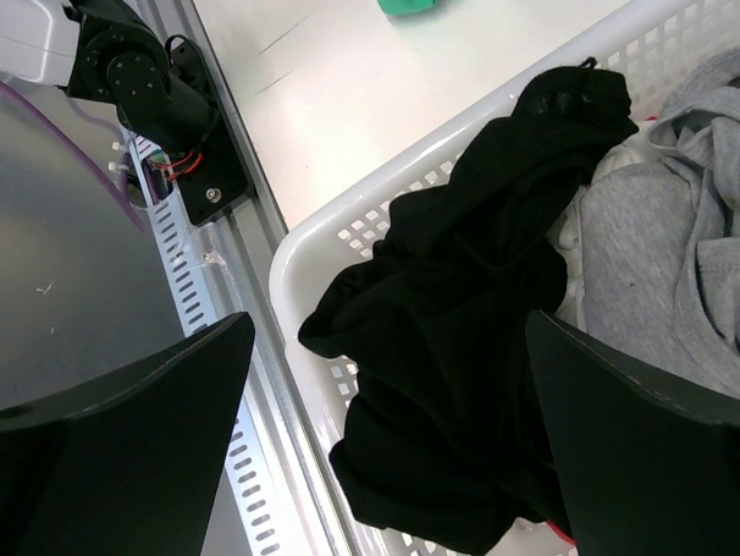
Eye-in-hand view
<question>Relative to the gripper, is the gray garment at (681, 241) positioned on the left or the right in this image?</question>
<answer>Right</answer>
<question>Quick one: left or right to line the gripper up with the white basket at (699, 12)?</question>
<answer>Right</answer>
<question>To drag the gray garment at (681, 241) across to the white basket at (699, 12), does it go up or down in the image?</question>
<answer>Up</answer>
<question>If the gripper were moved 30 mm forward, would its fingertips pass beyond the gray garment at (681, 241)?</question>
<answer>No</answer>
